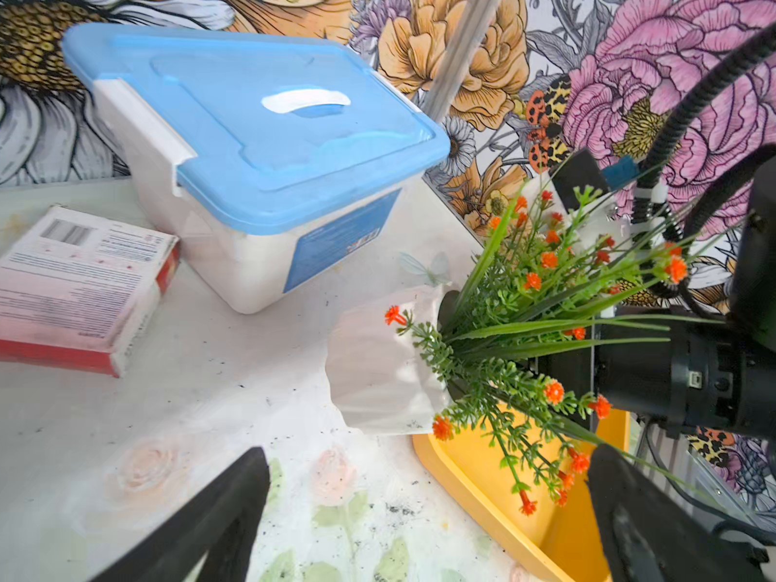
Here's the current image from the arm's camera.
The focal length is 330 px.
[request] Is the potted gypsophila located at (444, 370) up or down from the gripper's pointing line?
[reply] down
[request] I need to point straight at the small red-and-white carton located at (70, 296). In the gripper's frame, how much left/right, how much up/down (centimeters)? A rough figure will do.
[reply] 31 left and 5 down
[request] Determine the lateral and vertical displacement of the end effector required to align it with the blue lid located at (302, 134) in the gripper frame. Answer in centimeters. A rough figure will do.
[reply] 13 left and 6 up
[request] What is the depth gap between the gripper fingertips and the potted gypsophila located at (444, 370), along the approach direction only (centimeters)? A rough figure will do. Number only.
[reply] 7
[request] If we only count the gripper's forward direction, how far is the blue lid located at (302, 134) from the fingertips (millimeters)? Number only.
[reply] 283
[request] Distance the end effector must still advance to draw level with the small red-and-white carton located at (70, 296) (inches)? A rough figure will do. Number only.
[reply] 7
